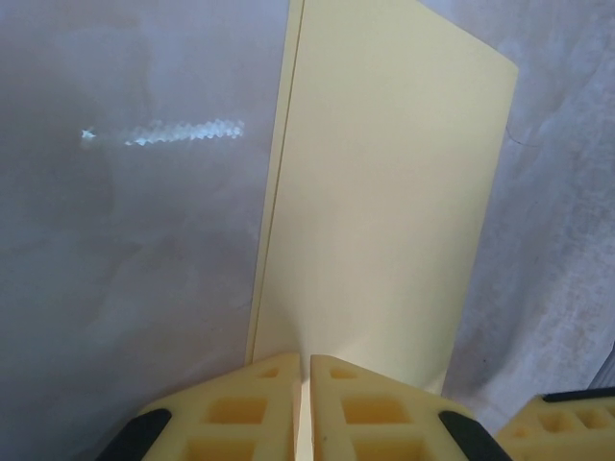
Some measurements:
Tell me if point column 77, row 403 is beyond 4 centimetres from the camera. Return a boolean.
true
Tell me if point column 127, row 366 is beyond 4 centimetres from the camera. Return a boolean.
true
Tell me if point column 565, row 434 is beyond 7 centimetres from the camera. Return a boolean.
true
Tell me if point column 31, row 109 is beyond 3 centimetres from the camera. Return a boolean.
true
